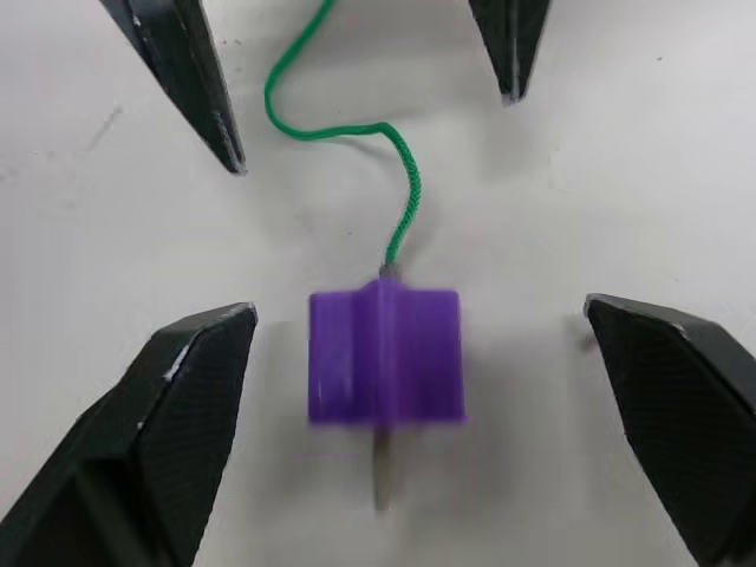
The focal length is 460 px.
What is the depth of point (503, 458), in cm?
10.2
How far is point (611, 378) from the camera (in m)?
0.094
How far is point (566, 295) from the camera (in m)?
0.114
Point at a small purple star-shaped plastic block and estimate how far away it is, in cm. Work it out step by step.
Location: (384, 339)
Edges: (310, 353), (460, 353)
Apparent span = 460 - 310 = 150 px
Physical span ≈ 3.0 cm
Depth = focal length * physical span / apparent span = 460 * 3.0 / 150 = 9.2 cm
